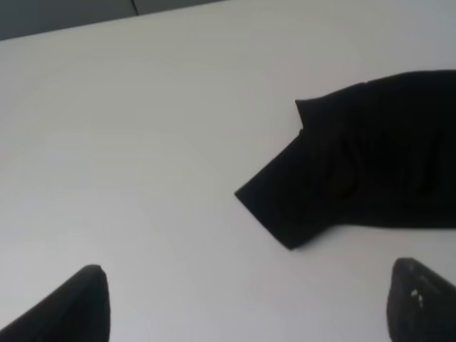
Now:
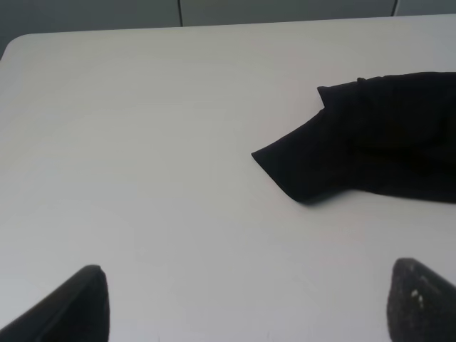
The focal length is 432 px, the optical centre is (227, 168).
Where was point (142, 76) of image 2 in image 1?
[102, 102]
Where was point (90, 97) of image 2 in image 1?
[50, 140]
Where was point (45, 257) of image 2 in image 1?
out of view
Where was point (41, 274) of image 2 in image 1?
out of view
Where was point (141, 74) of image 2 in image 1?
[100, 98]
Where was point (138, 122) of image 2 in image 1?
[110, 170]
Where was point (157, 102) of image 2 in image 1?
[125, 139]
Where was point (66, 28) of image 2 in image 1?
out of view
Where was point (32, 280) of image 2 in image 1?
out of view
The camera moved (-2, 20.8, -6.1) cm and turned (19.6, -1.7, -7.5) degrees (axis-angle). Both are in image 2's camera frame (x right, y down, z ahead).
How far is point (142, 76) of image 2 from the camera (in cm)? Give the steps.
In image 1: (102, 102)
Lens distortion: small
Corrected for the turn = (102, 102) rotated by (-19.6, 1.7, 7.5) degrees = (116, 236)
Shift in y = 236 - 76 = 160 px
Pixels from centre = 236 - 168 = 68 px
Depth = (focal length × move down - pixels from centre × move ahead) / shift = (432 × 20.8 - 68 × (-6.1)) / 160 = (8985.6 - (-414.8)) / 160 = 9400.4 / 160 = 58.8 cm
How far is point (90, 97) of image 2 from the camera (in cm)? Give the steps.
In image 1: (50, 140)
Lens distortion: small
Corrected for the turn = (50, 140) rotated by (-19.6, 1.7, 7.5) degrees = (56, 267)
Shift in y = 267 - 97 = 170 px
Pixels from centre = 267 - 168 = 99 px
Depth = (focal length × move down - pixels from centre × move ahead) / shift = (432 × 20.8 - 99 × (-6.1)) / 170 = (8985.6 - (-603.9)) / 170 = 9589.5 / 170 = 56.4 cm
